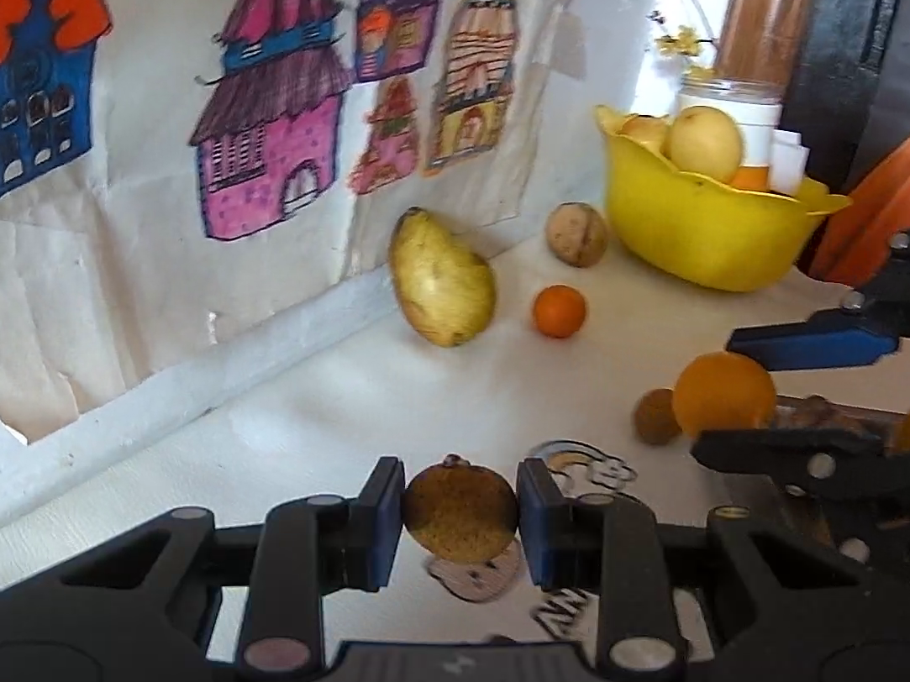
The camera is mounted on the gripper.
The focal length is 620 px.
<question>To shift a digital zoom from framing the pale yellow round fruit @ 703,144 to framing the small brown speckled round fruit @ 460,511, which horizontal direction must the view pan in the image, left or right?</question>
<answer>left</answer>
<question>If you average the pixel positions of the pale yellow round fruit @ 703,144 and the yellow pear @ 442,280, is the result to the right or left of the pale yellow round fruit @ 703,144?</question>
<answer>left</answer>
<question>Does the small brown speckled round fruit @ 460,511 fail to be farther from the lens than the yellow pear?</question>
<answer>yes</answer>
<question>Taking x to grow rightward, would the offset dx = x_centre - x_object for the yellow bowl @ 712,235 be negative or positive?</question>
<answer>negative</answer>
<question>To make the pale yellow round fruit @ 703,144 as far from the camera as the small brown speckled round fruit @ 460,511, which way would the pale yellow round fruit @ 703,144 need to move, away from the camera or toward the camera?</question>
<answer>toward the camera</answer>
